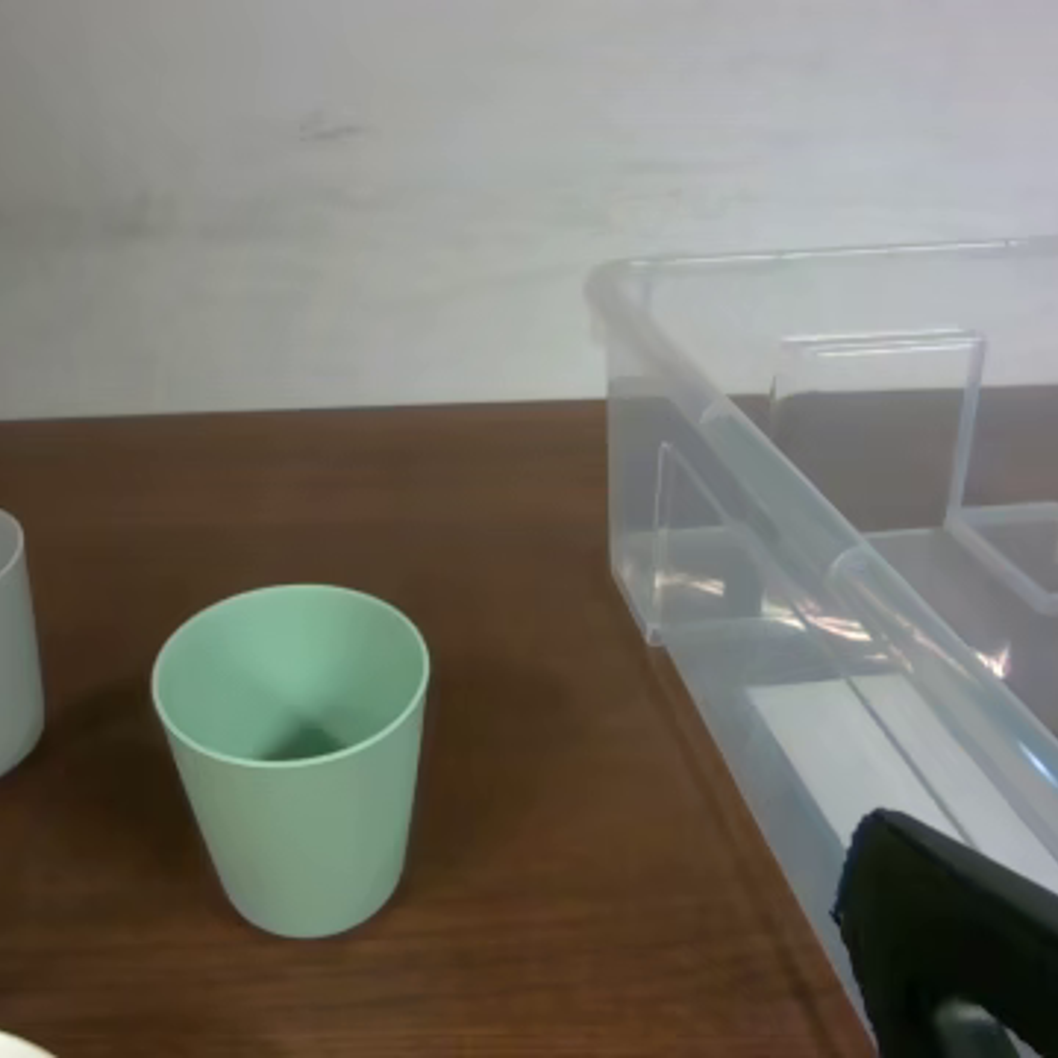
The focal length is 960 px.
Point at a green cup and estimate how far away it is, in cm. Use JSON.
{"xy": [292, 665], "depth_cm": 30.5}
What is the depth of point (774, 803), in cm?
29.3
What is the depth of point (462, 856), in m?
0.310
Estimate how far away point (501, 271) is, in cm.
58.9
